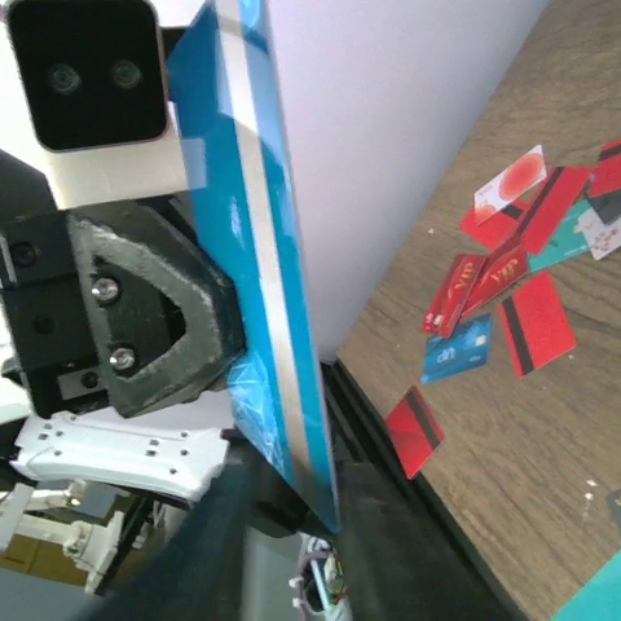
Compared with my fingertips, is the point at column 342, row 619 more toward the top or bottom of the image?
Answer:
The point at column 342, row 619 is nearer the bottom of the image than the fingertips.
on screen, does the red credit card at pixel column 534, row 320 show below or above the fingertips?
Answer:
The red credit card at pixel column 534, row 320 appears above the fingertips in the frame.
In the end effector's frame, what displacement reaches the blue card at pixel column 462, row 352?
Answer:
Measured from the fingertips in gripper coordinates, the blue card at pixel column 462, row 352 lies 6.3 in right, 6.5 in down and 13.5 in forward.
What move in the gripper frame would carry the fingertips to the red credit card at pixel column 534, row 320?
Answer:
Move the gripper 7.8 in right, 4.3 in down and 11.8 in forward.
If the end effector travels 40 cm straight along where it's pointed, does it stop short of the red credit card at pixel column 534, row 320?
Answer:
nope
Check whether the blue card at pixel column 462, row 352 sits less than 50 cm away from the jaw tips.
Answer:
yep
